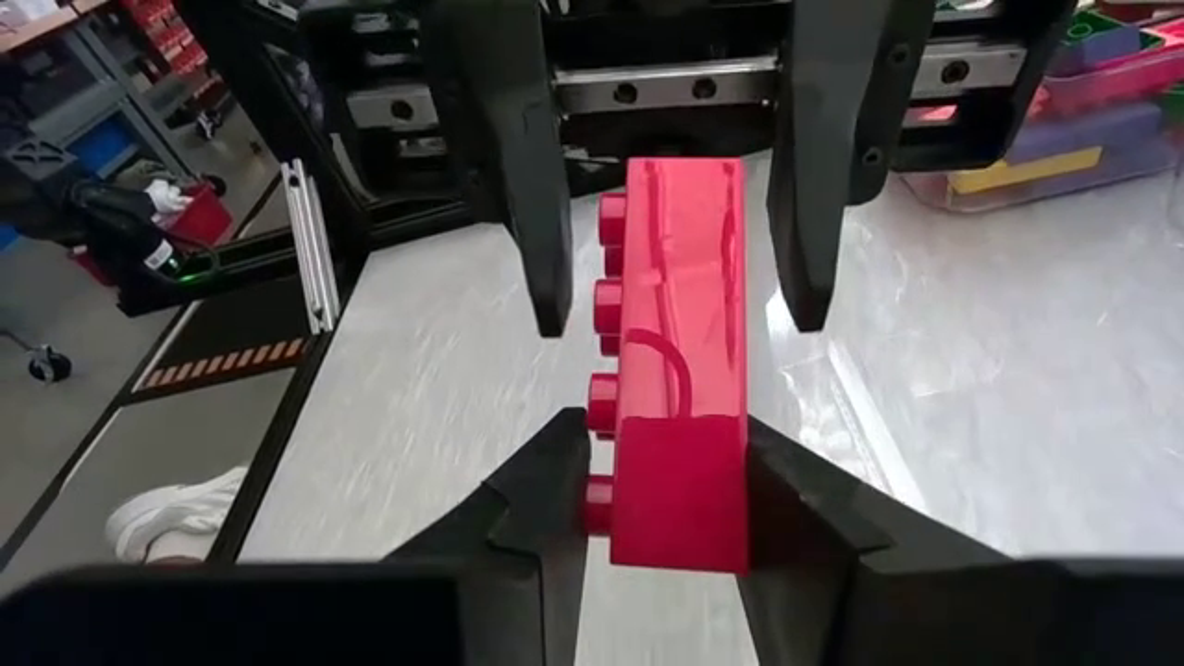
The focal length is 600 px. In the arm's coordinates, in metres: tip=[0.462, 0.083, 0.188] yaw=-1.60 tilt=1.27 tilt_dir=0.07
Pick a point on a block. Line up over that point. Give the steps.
Block: at (676, 317)
Where the gripper would land: (647, 434)
Gap right in the picture ≈ 0.010 m
Gap up in the picture ≈ 0.002 m
Picture right, in the arm's axes = (cos(yaw), sin(yaw)) = (cos(-1.60), sin(-1.60)) = (-0.029, -1.000)
Picture up, in the arm's axes = (-sin(yaw), cos(yaw)) = (1.000, -0.029)
Move = gap right * picture right + gap up * picture up = 0.010 * (-0.029, -1.000) + 0.002 * (1.000, -0.029) = (0.002, -0.010) m
Goal = tip + move = (0.462, 0.083) + (0.002, -0.010) = (0.464, 0.073) m
Distance to move = sqrt(0.002^2 + (-0.010)^2) = 0.010 m
Lined up before moving (within 0.02 m)? 0.010 < 0.02, so yes
